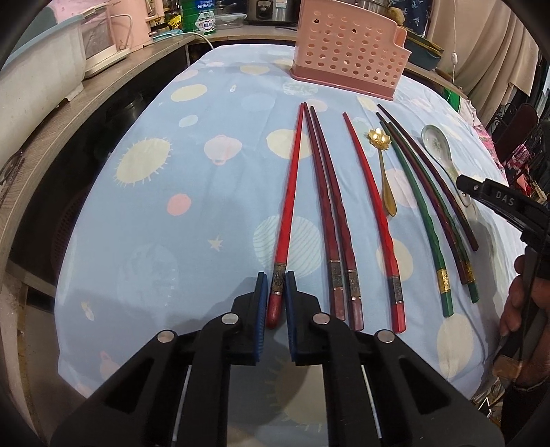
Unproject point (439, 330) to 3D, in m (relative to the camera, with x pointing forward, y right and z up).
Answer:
(0.108, 0.123, -0.081)

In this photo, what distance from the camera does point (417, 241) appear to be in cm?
14.6

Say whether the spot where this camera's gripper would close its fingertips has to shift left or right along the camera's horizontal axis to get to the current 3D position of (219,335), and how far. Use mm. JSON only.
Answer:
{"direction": "left", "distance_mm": 20}

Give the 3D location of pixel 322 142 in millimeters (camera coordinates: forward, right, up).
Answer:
(192, 46, 78)

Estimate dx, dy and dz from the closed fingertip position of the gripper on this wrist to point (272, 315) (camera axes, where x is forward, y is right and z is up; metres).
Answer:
(-0.017, -0.002, -0.018)

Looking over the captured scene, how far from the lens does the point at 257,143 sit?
185 millimetres

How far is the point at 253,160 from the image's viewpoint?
17.4 centimetres

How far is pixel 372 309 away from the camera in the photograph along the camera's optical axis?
4.67 inches

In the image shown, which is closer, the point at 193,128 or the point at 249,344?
the point at 249,344

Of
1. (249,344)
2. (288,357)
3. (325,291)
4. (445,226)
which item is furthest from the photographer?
(445,226)

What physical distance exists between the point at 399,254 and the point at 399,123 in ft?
0.651

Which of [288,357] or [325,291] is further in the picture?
[325,291]

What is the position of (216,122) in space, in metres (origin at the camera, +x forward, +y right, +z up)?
(0.201, -0.063, 0.107)

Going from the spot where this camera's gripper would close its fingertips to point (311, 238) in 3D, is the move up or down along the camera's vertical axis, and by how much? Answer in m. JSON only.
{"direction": "up", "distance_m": 0.025}

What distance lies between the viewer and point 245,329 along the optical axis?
0.075m

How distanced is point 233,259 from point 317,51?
0.302 meters

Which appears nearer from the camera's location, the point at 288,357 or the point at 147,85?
the point at 288,357

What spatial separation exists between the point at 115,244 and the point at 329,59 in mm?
345

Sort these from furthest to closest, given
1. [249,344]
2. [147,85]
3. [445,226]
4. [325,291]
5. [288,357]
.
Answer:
[147,85] → [445,226] → [325,291] → [288,357] → [249,344]

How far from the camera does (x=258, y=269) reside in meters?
0.129

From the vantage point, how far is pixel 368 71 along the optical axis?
244 millimetres

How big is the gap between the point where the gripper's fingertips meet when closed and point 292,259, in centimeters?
1.6

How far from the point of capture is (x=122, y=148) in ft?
0.595

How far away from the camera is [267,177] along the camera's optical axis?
0.166 m

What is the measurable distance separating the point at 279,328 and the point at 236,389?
0.151 ft

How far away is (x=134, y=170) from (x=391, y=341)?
224 millimetres

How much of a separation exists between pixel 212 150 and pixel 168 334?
157 millimetres
